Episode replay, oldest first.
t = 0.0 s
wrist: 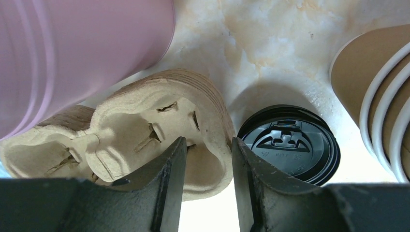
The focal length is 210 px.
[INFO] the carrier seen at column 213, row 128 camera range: 14 cm.
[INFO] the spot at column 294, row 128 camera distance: 19 cm.
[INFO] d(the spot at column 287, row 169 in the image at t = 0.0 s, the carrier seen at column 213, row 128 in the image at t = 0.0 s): 11 cm.
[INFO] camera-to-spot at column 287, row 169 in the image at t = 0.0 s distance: 21 cm.
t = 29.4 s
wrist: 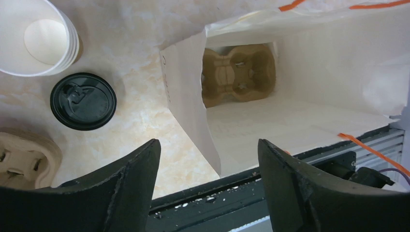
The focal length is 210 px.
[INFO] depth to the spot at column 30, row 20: 27 cm.
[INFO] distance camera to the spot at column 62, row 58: 23 cm.
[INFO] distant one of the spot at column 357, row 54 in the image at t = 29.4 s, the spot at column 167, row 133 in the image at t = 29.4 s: The spot at column 167, row 133 in the image at t = 29.4 s.
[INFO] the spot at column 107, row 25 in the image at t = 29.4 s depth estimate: 35 cm.
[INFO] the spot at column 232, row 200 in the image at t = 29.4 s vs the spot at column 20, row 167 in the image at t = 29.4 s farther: The spot at column 232, row 200 in the image at t = 29.4 s.
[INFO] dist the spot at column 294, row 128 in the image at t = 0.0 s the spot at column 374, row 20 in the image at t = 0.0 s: 11 cm.
